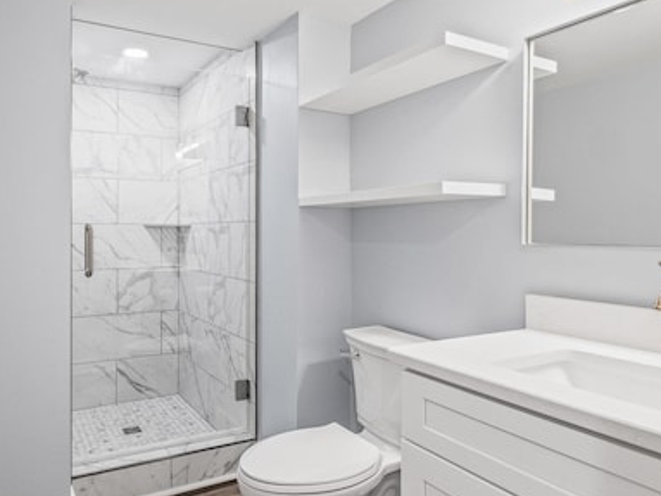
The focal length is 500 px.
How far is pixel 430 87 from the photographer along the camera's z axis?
2125 mm

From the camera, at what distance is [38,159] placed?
1.85 metres

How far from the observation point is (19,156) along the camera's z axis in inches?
71.1

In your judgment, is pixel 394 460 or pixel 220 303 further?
pixel 220 303

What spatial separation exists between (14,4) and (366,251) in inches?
72.7

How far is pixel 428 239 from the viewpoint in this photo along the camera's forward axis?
2.16 meters

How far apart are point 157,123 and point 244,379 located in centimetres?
173

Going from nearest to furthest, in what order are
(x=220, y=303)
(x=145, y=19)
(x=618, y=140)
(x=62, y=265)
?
(x=618, y=140) → (x=62, y=265) → (x=145, y=19) → (x=220, y=303)

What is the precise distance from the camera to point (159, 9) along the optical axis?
85.2 inches

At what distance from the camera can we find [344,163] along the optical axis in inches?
99.5

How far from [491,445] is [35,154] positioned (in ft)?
6.06

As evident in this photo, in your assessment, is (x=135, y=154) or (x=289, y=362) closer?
(x=289, y=362)

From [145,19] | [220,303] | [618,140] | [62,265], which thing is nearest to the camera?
[618,140]

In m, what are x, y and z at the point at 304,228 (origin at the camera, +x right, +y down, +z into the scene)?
(-0.13, -0.09, 2.36)

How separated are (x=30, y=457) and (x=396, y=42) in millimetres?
2322

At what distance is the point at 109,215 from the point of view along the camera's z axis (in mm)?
3004

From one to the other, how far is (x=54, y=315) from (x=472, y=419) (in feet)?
5.20

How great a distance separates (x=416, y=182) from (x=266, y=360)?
45.2 inches

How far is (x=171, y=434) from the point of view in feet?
8.97

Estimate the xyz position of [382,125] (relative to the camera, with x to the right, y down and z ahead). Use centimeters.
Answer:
(22, -57, 238)

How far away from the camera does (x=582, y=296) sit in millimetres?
1665

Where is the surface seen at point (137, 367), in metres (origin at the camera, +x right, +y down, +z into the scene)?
(-1.27, 0.78, 3.14)

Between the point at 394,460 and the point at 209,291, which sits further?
the point at 209,291
